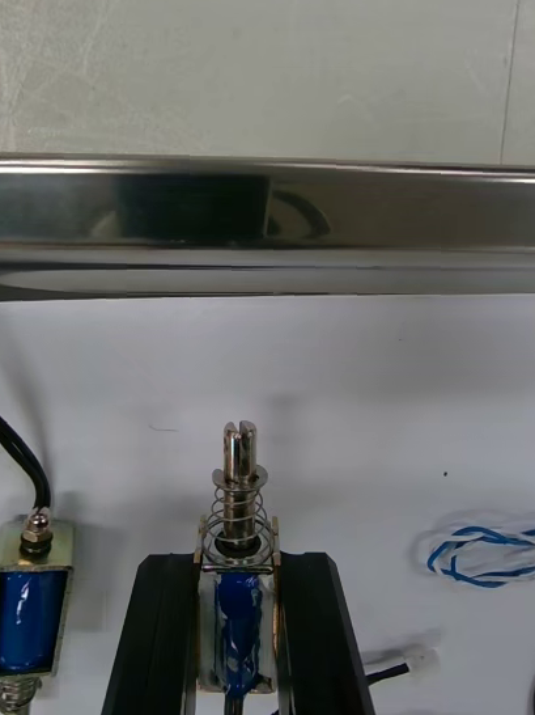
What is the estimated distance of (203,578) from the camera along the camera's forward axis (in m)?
0.098

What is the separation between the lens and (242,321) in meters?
0.104

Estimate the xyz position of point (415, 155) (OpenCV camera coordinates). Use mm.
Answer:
(29, -40, 100)

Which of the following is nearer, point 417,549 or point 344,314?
point 344,314

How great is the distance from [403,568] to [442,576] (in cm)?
1.1

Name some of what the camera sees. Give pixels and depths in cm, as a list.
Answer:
- tray [254, 215]: 6.9 cm

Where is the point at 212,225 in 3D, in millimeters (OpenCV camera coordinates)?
(-7, -18, 68)

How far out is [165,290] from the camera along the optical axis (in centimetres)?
9.8

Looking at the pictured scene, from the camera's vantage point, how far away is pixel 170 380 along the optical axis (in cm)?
10.5

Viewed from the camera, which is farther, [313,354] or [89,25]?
[313,354]

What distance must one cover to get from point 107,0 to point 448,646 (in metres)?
0.167

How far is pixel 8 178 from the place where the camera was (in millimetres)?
62

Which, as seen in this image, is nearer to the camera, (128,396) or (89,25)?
(89,25)

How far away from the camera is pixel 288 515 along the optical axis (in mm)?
120

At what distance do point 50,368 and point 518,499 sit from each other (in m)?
0.113

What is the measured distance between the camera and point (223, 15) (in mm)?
86

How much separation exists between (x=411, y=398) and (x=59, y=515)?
0.081 m

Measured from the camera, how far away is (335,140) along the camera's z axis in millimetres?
96
